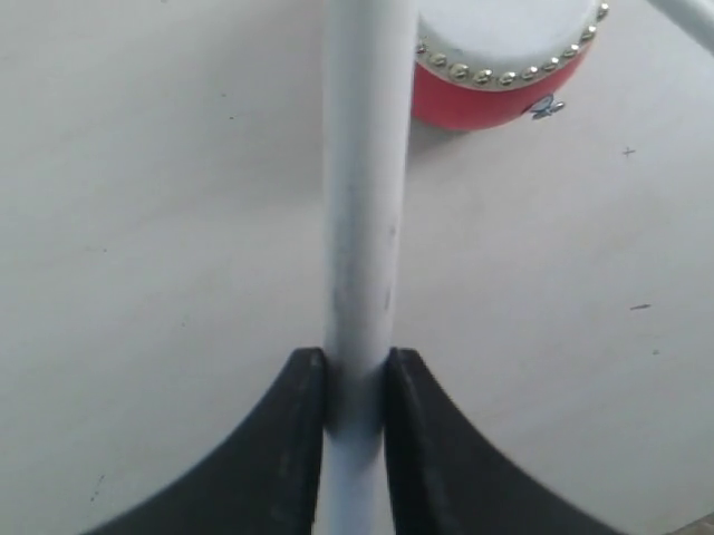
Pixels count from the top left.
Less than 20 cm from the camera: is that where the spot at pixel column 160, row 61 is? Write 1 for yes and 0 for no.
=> 0
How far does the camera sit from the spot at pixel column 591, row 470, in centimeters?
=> The camera is 36.5 cm from the spot at pixel column 591, row 470.
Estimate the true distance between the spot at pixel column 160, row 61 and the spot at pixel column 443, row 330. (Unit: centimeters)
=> It comes to 25.9 cm.
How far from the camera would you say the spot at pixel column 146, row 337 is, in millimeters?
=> The camera is 360 mm from the spot at pixel column 146, row 337.
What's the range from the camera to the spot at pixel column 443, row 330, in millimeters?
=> About 367 mm.
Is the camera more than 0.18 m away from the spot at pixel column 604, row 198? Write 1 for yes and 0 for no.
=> 1
